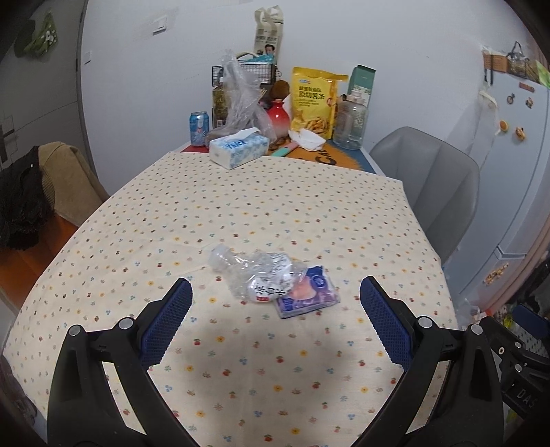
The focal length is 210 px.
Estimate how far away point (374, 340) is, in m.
0.196
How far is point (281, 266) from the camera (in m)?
0.235
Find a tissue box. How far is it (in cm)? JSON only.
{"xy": [232, 151], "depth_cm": 47.3}
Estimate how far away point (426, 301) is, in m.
0.236
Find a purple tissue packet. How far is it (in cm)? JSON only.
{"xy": [314, 292], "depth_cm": 22.9}
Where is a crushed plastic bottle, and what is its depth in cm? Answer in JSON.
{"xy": [260, 276], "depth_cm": 21.7}
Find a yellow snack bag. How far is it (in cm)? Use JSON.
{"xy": [314, 89], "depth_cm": 65.7}
